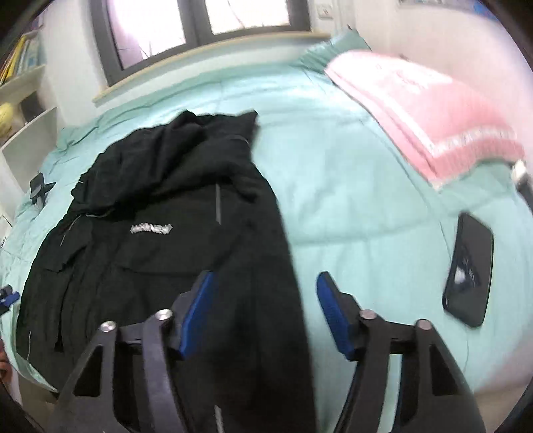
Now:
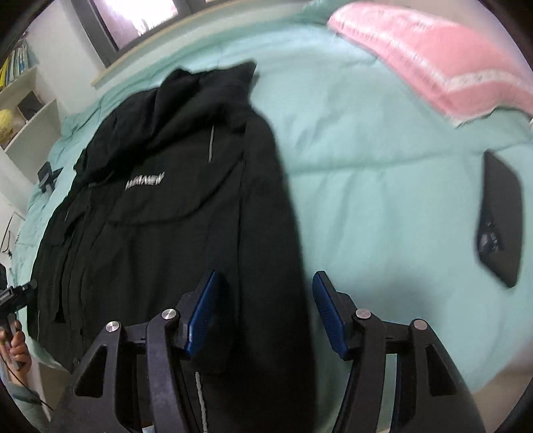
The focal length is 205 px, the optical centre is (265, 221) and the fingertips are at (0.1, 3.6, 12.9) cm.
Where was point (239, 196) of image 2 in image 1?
[249, 264]
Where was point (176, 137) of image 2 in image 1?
[181, 188]
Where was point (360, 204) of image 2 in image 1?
[350, 274]
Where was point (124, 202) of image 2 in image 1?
[131, 247]
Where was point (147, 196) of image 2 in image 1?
[155, 245]
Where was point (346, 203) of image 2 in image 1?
[338, 272]
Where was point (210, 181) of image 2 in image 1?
[220, 244]
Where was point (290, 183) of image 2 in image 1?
[292, 252]
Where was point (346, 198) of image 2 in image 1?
[339, 268]
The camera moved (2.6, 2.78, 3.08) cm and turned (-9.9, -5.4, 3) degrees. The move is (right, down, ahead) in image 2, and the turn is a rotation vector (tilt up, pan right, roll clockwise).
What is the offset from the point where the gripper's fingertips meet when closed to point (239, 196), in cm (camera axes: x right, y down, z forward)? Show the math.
In image 1: (249, 264)
Lens distortion: small
With the camera's turn undone = (249, 264) rotated by (9.9, 5.4, -3) degrees = (270, 228)
Parallax in y = 228 - 196 = 32 px
Pixels from centre = 228 - 221 = 7 px
Depth = (focal length * move down - pixels from centre * move ahead) / parallax = (205 * 2.78 - 7 * 3.08) / 32 = (569.9 - 21.56) / 32 = 548.34 / 32 = 17.1 cm
Right of the camera = (x - centre x) * depth / focal length = (239 - 265) * 17.1 / 205 = -2.2 cm
Down from the camera = (y - centre y) * depth / focal length = (196 - 221) * 17.1 / 205 = -2.1 cm
From the fingertips = (right, down, depth) - fingertips = (-2.2, -2.1, 17.1) - (0.1, 3.6, 12.9) = (-2.3, -5.7, 4.2) cm
If I closed now, would that point be between the fingertips? no
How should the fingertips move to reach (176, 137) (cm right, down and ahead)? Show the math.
In image 1: (181, 188)
Lens distortion: too large to triangulate
Estimated depth: about 25.8 cm
Right of the camera: about -13.0 cm
Down from the camera: about -12.2 cm
From the fingertips = (right, down, depth) - fingertips = (-13.0, -12.2, 25.8) - (0.1, 3.6, 12.9) = (-13.1, -15.8, 12.9) cm
If I closed now, would that point be between the fingertips? no
